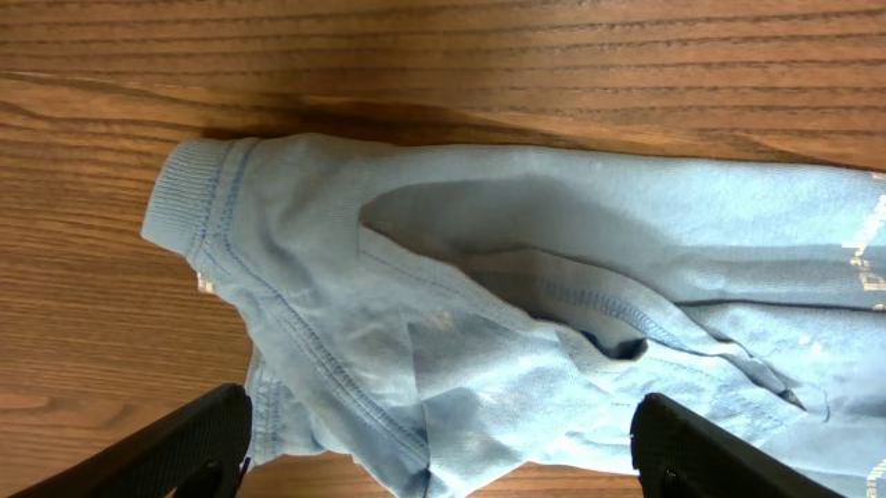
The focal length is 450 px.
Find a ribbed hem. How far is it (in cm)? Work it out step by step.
Pixel: (173, 228)
Edges: (168, 249), (199, 140)
Span in the image = √((199 - 168)² + (249 - 140)²) = 113 px
True span ≈ 3.8 cm
Depth = focal length × true span / span in the image = 450 × 3.8 / 113 = 15.1 cm
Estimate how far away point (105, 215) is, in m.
0.180
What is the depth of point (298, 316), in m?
0.170
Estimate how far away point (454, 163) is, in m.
0.157
